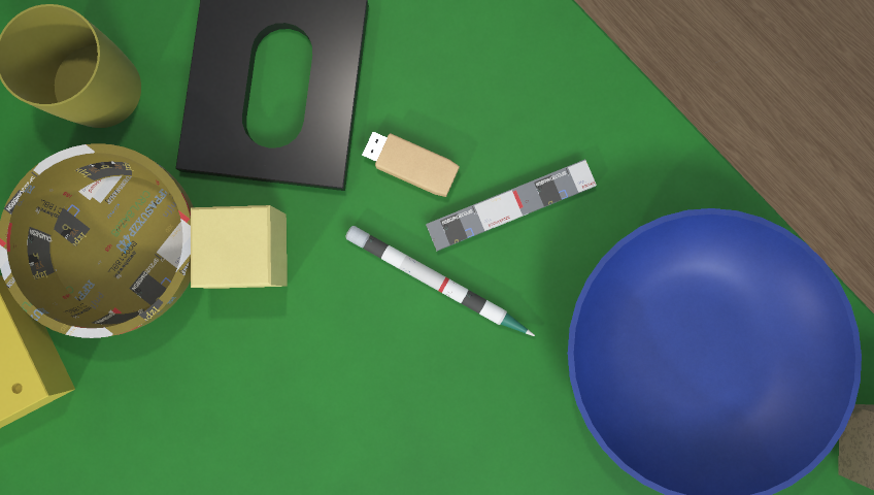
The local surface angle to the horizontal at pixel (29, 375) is 0°.
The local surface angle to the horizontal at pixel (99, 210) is 0°.
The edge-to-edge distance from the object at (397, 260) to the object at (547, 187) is 0.4 inches.
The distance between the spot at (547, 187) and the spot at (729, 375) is 5.5 inches.
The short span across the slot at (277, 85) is 1.3 inches.
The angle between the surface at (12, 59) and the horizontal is 89°.
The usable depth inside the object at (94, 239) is 1.1 inches.
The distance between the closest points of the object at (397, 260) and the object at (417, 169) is 1.3 inches.
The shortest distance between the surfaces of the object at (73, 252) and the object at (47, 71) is 0.6 inches.
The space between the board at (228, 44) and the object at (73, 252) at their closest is 0.2 inches.
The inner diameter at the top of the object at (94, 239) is 3.5 inches.
